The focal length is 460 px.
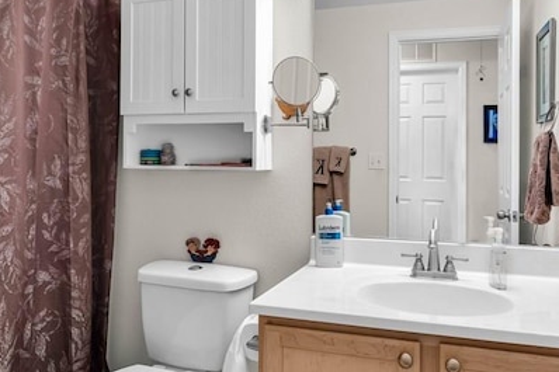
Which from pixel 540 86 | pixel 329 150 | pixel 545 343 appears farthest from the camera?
pixel 329 150

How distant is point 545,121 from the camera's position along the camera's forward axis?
1480 mm

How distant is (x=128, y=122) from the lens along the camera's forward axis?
194cm

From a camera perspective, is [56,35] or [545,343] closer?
[545,343]

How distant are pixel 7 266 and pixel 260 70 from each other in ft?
3.53

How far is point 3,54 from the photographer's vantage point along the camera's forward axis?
1.57m

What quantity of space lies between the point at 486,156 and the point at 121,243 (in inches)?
61.7

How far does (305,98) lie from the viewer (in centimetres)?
164

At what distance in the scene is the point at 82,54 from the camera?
6.14 feet

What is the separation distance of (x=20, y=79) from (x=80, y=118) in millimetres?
272

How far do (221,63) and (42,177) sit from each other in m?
0.77

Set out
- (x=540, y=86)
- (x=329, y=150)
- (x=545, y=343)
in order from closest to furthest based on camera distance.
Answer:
(x=545, y=343), (x=540, y=86), (x=329, y=150)

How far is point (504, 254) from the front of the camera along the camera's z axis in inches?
57.8

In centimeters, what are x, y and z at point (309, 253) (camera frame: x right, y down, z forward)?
(12, 26, 182)

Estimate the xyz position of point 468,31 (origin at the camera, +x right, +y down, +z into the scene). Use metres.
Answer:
(0.67, -0.55, 1.58)

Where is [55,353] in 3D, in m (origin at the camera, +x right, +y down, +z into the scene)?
(-0.83, 0.62, 1.83)

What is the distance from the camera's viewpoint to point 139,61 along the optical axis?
1893 mm

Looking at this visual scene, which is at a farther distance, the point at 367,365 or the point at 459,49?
the point at 459,49

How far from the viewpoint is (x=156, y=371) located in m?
1.71

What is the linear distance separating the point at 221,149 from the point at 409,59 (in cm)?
84

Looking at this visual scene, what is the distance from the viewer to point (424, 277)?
60.9 inches

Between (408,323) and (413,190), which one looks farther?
(413,190)

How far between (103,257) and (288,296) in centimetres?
107
